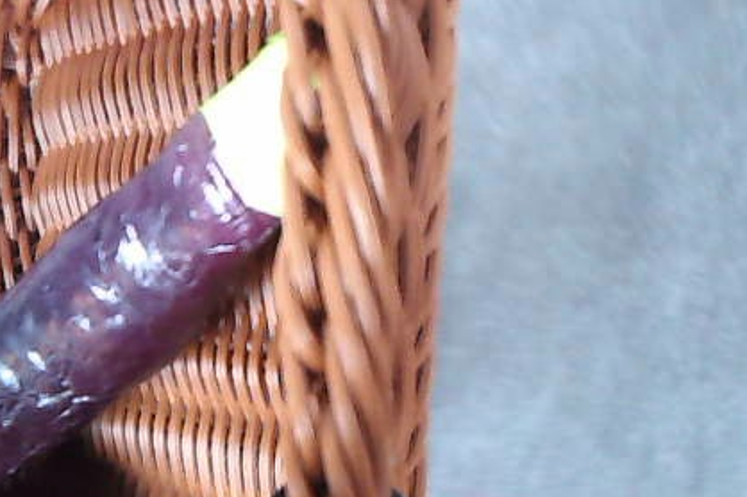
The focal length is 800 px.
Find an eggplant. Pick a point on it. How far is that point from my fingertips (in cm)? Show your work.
Where the fingertips would meet: pixel (345, 496), depth ≈ 13.4 cm
Eggplant: pixel (131, 285), depth ≈ 14.9 cm
Forward = object depth - fingertip depth = 14.9 - 13.4 = 1.5 cm
Right of the fingertips ≈ -4.0 cm
Down from the fingertips ≈ -3.6 cm
Distance = √(forward² + right² + down²) = √(1.5² + (-4.0)² + (-3.6)²) = 5.6 cm
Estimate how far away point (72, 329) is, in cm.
15.8
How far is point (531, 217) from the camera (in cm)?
22.3
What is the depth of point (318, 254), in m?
0.101
